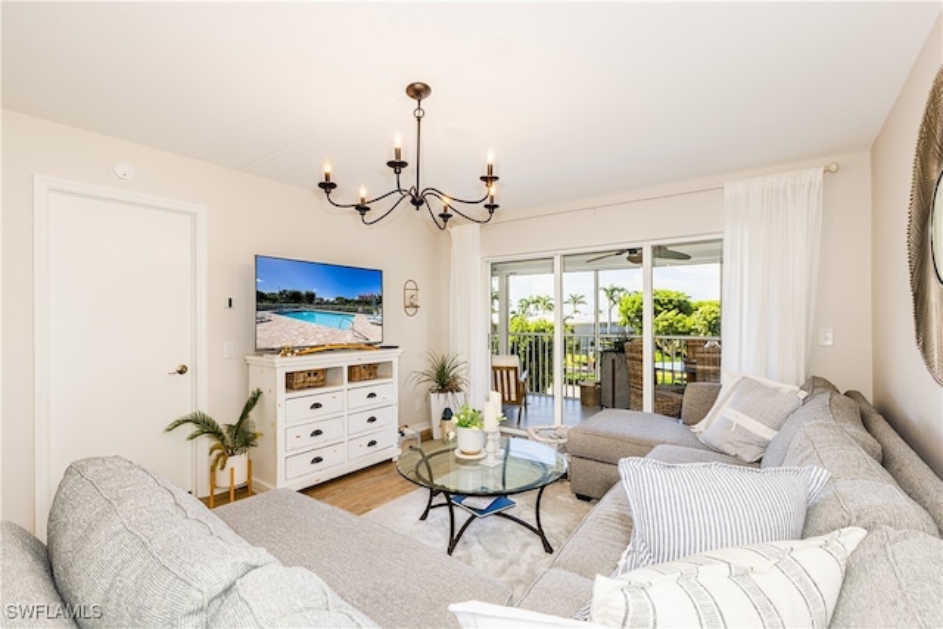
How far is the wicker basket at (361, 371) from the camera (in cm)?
372.3
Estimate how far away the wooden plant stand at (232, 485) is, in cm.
288.9
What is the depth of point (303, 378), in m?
3.238
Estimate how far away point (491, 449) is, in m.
2.607
